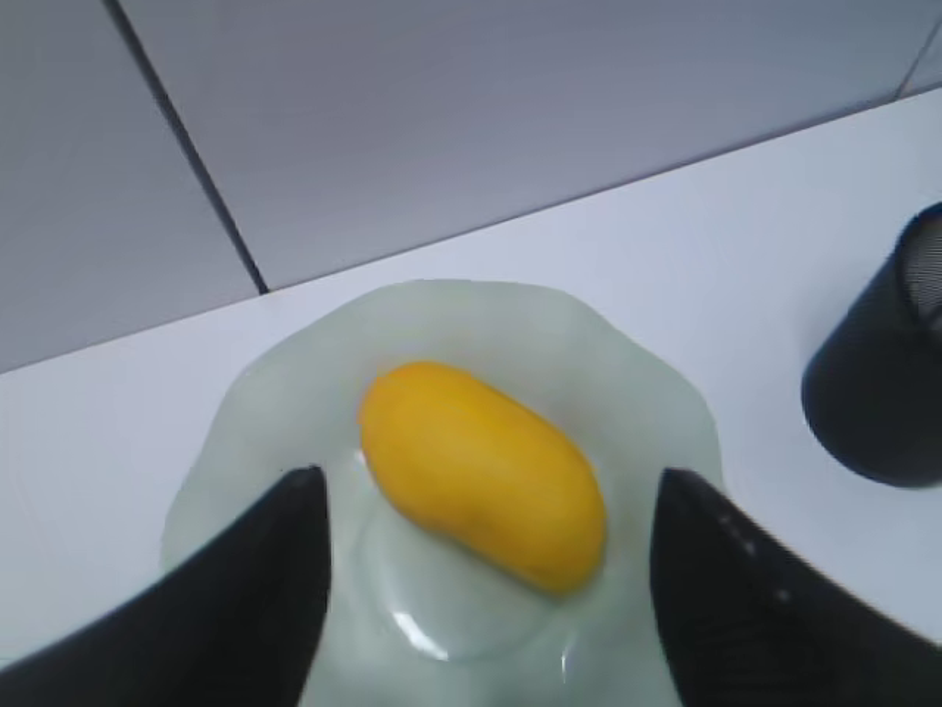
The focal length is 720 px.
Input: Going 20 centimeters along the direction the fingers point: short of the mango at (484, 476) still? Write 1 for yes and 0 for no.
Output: 0
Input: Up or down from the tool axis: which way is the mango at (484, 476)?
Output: down
